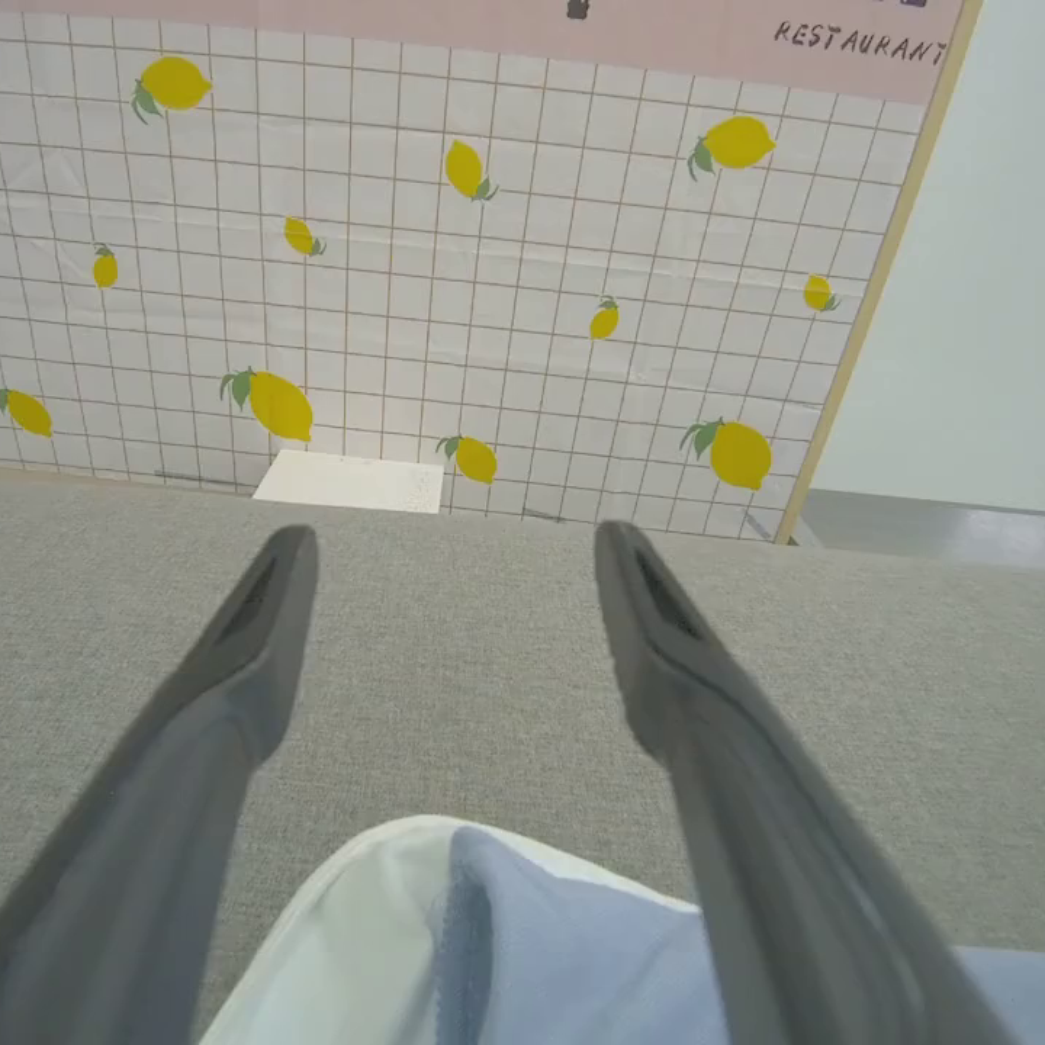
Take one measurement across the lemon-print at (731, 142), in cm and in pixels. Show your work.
Real size ≈ 8.0 cm
Endpoints: (693, 151), (769, 135)
Size in the image = √((769 − 693)² + (151 − 135)²) = 78 px
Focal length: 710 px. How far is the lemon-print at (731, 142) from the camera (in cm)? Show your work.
Distance = focal length × real size ÷ size in the image = 710 × 8.0 ÷ 78 = 72.8 cm
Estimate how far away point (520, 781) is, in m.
0.246
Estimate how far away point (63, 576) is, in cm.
33.9
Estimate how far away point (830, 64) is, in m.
0.700
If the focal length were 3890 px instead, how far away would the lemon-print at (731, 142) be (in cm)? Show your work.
Distance = focal length × real size ÷ size in the image = 3890 × 8.0 ÷ 78 = 399.0 cm
